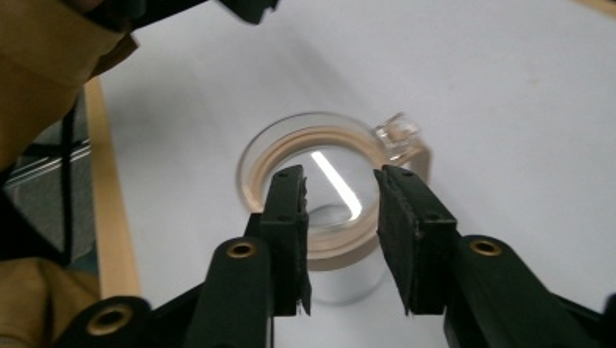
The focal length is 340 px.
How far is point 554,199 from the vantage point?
0.240m

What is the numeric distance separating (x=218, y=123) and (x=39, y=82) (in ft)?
0.467

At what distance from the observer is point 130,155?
32.9 cm

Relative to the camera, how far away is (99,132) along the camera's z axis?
1.164ft

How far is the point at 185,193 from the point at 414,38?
28.1 centimetres

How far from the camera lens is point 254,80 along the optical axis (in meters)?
0.362

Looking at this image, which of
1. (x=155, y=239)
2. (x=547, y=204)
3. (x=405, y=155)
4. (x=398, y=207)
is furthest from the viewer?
(x=155, y=239)

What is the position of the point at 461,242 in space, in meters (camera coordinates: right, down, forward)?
(0.032, 0.014, 0.070)

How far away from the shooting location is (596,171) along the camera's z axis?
247mm

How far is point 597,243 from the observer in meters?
0.220

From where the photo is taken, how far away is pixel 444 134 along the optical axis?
0.287 meters

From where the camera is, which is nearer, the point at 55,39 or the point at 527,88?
the point at 55,39

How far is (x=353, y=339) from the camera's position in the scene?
0.699 ft

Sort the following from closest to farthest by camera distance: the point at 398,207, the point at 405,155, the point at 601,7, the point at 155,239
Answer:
the point at 398,207 < the point at 405,155 < the point at 155,239 < the point at 601,7

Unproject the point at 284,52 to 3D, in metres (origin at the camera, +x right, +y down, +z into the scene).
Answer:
(-0.026, -0.136, 0.381)

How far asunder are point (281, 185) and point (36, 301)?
27.5 cm

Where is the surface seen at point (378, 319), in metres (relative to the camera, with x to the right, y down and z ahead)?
(0.045, 0.092, 0.217)

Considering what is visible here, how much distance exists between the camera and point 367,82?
33.5cm

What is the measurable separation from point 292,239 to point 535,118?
0.951 ft

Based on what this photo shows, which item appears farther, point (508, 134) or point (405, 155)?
point (508, 134)

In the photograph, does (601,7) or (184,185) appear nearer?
(184,185)

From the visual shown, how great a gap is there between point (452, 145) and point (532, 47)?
149mm

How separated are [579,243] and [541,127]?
10.0 centimetres
